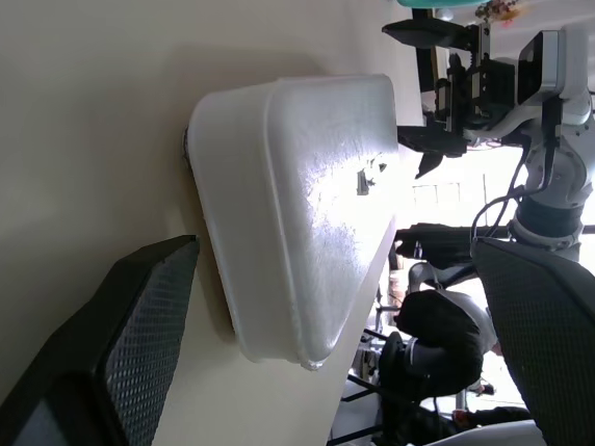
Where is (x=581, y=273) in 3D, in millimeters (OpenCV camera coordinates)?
(50, 9, 71)

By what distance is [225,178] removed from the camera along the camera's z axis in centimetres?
10.0

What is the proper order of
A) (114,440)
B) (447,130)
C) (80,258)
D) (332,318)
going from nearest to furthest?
(114,440)
(80,258)
(332,318)
(447,130)

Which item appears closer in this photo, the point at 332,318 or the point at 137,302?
the point at 137,302

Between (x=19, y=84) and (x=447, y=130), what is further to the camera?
(x=447, y=130)

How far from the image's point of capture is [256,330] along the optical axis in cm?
11.6

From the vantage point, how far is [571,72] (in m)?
0.255

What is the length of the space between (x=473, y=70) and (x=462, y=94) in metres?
0.019

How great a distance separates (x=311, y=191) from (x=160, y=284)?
4.8cm

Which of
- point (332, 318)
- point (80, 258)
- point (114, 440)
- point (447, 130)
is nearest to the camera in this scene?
point (114, 440)

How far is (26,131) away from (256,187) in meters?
0.047

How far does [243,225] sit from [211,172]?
15mm

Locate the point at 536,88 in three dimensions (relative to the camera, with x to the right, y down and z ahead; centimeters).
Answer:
(15.8, -8.9, 26.5)

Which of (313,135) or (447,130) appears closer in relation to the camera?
(313,135)

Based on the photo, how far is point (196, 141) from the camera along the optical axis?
99mm

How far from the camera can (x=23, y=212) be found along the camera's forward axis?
73mm

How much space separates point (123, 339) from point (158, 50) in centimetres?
7.2

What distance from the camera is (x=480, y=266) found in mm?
98

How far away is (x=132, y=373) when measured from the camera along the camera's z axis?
2.58 inches

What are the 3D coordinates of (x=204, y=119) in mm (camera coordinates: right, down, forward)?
(-22, -25, 98)

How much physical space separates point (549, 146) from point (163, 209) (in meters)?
0.284

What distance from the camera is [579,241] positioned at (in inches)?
16.21

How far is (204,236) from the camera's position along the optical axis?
11.6 centimetres
